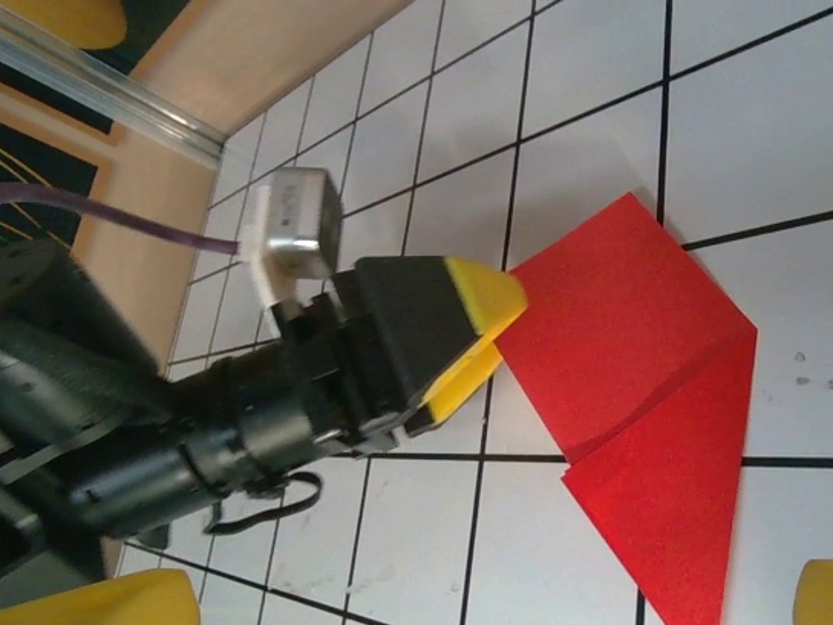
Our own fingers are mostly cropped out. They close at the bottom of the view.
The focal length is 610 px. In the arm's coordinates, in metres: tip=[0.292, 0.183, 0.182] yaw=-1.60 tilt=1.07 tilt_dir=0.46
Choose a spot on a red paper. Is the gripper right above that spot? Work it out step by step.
Red paper: at (630, 353)
Where the gripper would land: (815, 618)
Gap right in the image ≈ -0.048 m
Gap up in the image ≈ 0.115 m
Image right, in the arm's axes = (cos(yaw), sin(yaw)) = (cos(-1.60), sin(-1.60)) = (-0.029, -1.000)
Image up, in the arm's axes = (-sin(yaw), cos(yaw)) = (1.000, -0.029)
Move = gap right · image right + gap up · image up = -0.048 · (-0.029, -1.000) + 0.115 · (1.000, -0.029) = (0.116, 0.045) m
New position = tip + move = (0.292, 0.183) + (0.116, 0.045) = (0.408, 0.228) m
Length of the move = √(0.116² + 0.045²) = 0.124 m
Lined up (within 0.02 m)? 0.124 ≥ 0.02, so no
